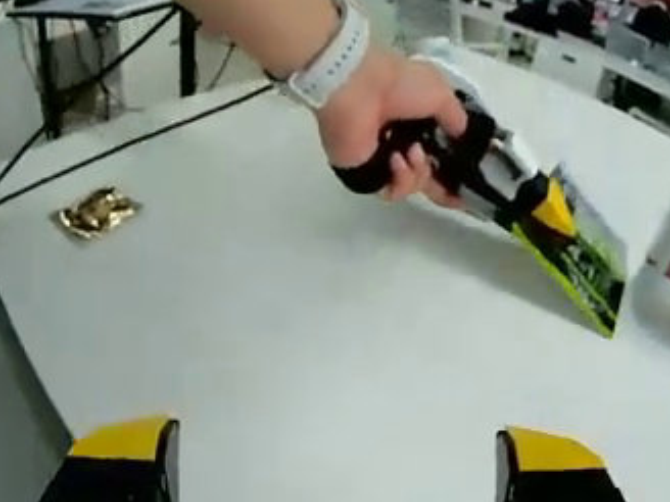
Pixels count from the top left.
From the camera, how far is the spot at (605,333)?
It's roughly 27 centimeters from the lens.
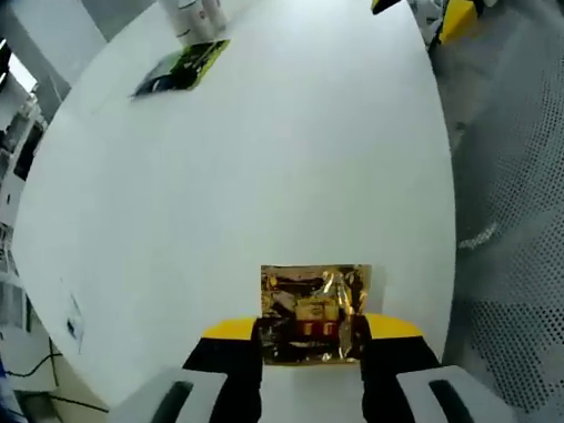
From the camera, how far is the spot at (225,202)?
It's roughly 19 centimeters from the lens.
